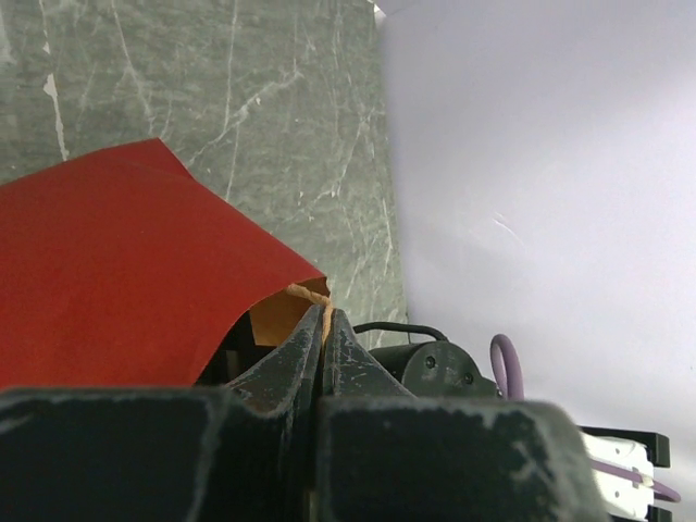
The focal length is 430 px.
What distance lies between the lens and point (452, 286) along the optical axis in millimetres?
879

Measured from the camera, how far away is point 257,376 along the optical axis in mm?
87

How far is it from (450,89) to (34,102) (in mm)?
685

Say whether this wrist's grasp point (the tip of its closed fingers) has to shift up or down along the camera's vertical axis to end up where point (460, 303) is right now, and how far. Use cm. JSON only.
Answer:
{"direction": "down", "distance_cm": 6.3}

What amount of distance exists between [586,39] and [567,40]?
0.029 m

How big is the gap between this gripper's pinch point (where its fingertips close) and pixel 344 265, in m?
0.588

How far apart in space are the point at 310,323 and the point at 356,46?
31.45 inches

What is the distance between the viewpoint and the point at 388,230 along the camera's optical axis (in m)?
0.858

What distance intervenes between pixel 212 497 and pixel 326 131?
72.2 centimetres

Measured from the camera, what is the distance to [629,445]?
0.364 metres

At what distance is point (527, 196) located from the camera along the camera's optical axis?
76.7 centimetres

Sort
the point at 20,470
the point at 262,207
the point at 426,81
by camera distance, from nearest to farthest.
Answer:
the point at 20,470, the point at 262,207, the point at 426,81

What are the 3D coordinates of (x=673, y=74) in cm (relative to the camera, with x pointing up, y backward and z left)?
(28.1, -62.3, -48.4)

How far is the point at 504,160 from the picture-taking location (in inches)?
30.81

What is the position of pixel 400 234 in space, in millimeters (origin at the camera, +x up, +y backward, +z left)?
(65, -930, -117)

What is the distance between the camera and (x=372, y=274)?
80.5cm

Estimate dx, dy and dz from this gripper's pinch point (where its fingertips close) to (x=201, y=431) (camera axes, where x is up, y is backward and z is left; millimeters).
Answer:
(5, 114, 13)

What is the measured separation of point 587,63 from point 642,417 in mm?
597

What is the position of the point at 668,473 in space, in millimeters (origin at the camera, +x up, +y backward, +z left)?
(-351, -705, -538)

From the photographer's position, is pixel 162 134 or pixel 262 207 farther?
pixel 262 207

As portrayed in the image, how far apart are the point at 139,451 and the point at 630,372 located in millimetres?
860

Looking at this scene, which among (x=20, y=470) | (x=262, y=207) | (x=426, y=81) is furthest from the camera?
(x=426, y=81)

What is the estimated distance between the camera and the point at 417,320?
3.086ft

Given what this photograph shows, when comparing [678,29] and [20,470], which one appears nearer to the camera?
[20,470]

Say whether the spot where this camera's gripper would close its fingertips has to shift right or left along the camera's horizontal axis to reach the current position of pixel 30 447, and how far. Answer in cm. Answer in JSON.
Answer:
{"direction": "left", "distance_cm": 2.5}

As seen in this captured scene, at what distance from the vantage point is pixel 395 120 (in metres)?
0.903

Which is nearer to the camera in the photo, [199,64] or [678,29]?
[199,64]
